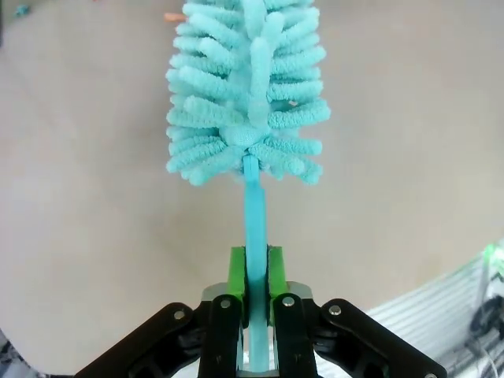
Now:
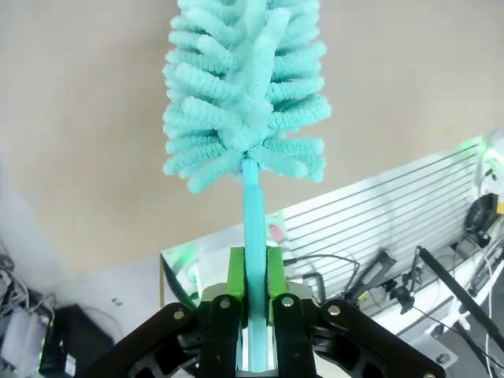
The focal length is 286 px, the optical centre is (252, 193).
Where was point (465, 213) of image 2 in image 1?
[470, 319]
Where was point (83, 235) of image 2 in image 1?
[33, 341]
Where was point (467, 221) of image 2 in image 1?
[472, 325]
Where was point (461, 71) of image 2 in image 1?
[443, 191]
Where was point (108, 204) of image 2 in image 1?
[48, 324]
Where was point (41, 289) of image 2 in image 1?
hidden
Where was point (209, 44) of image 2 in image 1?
moved
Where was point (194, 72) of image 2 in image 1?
moved
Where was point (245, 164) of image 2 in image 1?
moved
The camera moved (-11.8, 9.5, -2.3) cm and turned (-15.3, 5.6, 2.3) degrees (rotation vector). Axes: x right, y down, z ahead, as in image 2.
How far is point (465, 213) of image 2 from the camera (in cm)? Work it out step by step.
Same point in image 1: (470, 319)
Lens distortion: too large to triangulate
Depth by eye ≈ 74.1 cm
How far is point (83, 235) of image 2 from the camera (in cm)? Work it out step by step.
Same point in image 1: (33, 341)
Lens distortion: too large to triangulate
Depth by eye ≈ 32.0 cm
